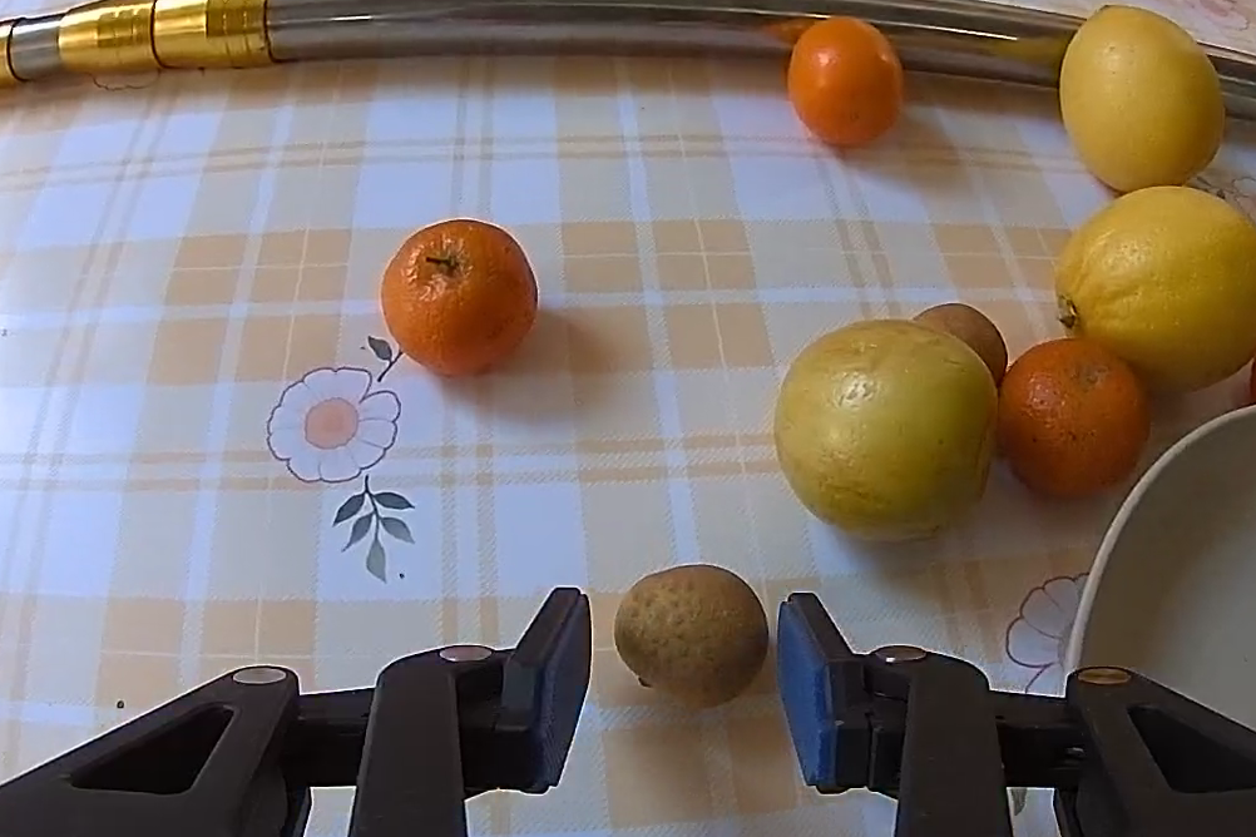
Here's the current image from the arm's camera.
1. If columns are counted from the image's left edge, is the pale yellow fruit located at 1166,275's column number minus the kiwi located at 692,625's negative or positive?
Positive.
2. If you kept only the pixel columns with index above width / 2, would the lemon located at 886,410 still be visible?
Yes.
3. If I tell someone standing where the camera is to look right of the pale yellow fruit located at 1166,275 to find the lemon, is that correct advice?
No.
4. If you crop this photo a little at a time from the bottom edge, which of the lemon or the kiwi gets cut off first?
The kiwi.
